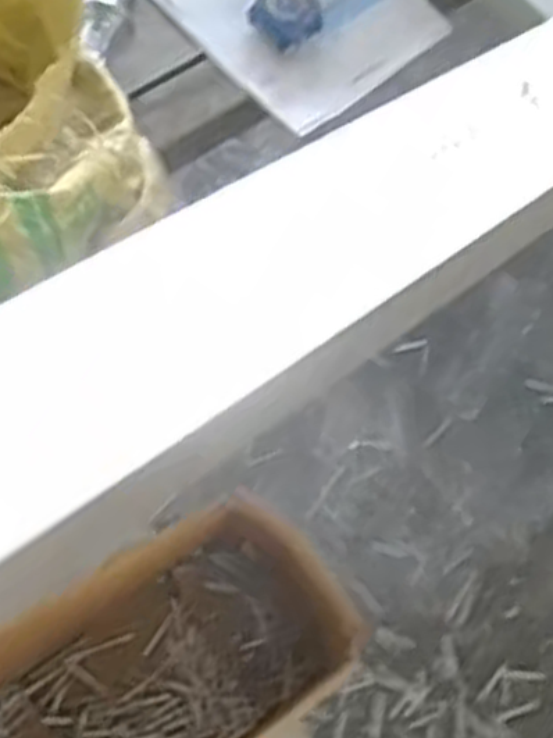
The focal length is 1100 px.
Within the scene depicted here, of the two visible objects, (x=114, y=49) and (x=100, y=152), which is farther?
(x=114, y=49)

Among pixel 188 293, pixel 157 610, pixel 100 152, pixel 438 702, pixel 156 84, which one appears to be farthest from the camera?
pixel 438 702

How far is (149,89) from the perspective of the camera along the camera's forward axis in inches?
40.59

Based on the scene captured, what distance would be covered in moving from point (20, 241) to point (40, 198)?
0.030m

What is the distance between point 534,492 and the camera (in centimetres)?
149.8

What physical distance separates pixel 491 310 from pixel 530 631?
0.445m

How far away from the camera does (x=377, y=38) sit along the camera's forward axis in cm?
103.0

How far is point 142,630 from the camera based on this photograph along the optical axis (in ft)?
2.570

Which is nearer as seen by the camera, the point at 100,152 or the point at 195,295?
the point at 195,295

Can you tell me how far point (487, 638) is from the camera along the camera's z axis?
1432mm

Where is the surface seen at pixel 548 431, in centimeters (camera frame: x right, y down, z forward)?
(37.5, 8.5, 153.0)

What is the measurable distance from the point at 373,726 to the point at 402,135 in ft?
3.053

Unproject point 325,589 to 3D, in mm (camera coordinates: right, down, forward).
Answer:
(29, 131, 666)

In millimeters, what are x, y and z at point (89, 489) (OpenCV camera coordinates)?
(-81, 52, 482)

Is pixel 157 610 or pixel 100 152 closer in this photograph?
pixel 100 152

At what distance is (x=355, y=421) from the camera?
4.966 ft

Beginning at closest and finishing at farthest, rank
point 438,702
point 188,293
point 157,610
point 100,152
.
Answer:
point 188,293, point 100,152, point 157,610, point 438,702

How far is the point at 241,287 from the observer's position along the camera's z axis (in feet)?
1.845

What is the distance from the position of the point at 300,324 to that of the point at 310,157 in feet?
0.373

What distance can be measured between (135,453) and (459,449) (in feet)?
3.505

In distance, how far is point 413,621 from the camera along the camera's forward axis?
1433 millimetres

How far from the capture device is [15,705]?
75.0cm

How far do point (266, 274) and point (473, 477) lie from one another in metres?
0.985
